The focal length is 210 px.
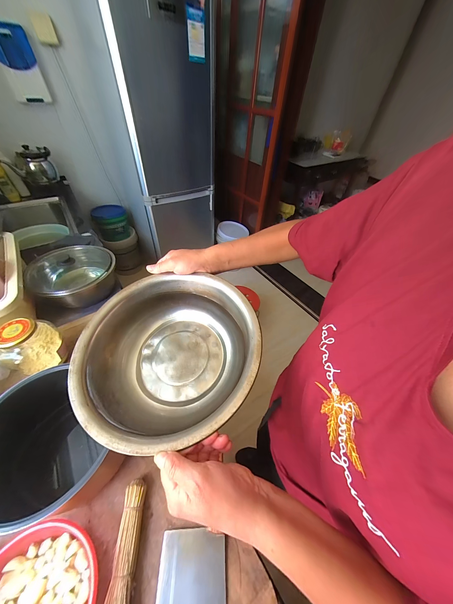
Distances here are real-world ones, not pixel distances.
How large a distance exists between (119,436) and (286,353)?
1542mm

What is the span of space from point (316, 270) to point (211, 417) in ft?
0.905

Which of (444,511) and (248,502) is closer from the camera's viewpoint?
(444,511)

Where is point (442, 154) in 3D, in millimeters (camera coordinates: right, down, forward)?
(184, -126, 175)

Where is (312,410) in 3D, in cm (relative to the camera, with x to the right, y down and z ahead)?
(10.8, 13.6, 25.8)

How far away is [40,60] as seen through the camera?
118.1 cm

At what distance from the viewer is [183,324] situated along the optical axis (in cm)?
41.5

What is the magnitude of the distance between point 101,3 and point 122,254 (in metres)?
1.402

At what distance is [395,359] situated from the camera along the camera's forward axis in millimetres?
180

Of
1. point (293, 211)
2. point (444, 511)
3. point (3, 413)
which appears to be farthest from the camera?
point (293, 211)

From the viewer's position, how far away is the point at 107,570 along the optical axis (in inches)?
13.38

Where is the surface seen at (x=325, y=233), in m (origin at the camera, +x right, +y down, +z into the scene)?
(0.148, -0.103, 0.308)

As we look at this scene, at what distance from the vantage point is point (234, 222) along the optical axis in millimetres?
2054

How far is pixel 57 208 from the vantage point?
1360 mm

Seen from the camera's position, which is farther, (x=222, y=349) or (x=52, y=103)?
(x=52, y=103)

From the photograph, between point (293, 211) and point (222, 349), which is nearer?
point (222, 349)

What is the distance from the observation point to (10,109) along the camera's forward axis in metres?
1.225

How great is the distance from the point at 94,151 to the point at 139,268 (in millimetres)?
909

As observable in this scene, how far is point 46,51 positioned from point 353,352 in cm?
212.5

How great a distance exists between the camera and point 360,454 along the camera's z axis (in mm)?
182

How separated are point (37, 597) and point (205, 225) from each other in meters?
1.855

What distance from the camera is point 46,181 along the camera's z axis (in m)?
1.413

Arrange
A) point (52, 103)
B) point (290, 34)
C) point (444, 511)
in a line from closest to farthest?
point (444, 511), point (290, 34), point (52, 103)
